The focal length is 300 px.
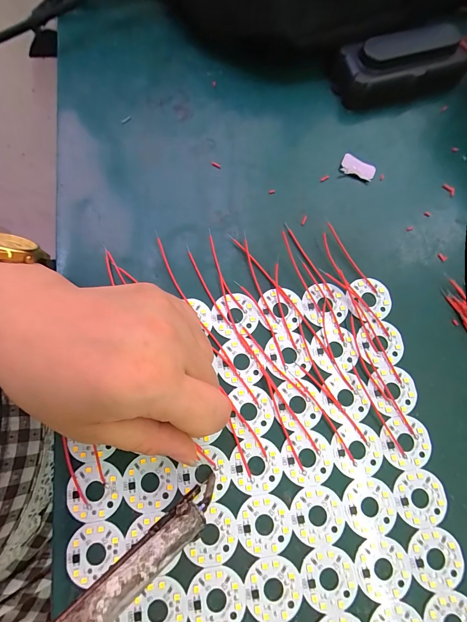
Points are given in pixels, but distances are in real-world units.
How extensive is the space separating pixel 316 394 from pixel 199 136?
0.214 metres

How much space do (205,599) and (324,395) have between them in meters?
0.127

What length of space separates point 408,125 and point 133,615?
378 millimetres

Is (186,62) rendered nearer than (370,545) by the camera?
No

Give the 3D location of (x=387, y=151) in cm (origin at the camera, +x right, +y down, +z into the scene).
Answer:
(12.2, -12.6, 24.1)

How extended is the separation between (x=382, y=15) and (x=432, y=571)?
1.235 ft

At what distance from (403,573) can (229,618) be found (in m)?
0.098

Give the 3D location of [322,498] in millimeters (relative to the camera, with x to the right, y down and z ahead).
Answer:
(52, 109, 167)

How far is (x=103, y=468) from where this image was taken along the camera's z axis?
0.553 ft

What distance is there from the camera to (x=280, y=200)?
0.737 ft

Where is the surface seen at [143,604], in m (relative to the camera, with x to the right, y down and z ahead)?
(-0.047, 0.154, 0.150)

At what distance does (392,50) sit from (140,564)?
1.180 feet

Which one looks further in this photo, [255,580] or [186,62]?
[186,62]

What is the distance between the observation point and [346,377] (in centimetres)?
18.8

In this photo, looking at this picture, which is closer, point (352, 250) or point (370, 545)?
point (370, 545)

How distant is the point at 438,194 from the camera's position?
0.759 ft

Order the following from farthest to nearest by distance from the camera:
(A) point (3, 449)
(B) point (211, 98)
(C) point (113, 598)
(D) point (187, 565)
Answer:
(B) point (211, 98) > (A) point (3, 449) > (D) point (187, 565) > (C) point (113, 598)

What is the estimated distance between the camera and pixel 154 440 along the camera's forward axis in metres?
0.147

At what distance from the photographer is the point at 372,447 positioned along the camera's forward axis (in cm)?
17.6

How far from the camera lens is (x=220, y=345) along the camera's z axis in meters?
0.191

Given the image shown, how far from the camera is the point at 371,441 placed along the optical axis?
0.177m

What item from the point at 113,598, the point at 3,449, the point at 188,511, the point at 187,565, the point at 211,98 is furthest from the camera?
the point at 211,98

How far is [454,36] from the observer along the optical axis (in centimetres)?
24.1
